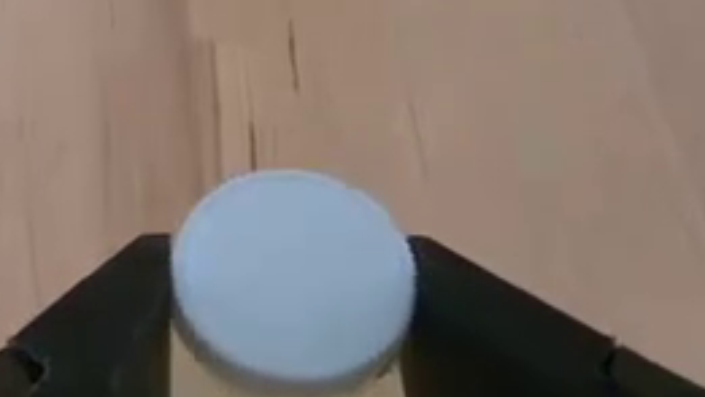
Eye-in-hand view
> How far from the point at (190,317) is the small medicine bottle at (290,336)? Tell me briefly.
Just about 1.1 cm.
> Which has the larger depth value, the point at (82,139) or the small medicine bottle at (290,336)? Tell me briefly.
The point at (82,139), it's more distant.
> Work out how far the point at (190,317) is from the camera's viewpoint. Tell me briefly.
The point at (190,317) sits about 9.4 cm away.
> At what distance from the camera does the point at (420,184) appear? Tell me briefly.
17.4 cm or so.
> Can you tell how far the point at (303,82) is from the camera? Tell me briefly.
18.1 cm from the camera.
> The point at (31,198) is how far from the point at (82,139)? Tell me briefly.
They're about 1.6 cm apart.
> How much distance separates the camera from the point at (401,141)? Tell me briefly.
17.8 cm, roughly.
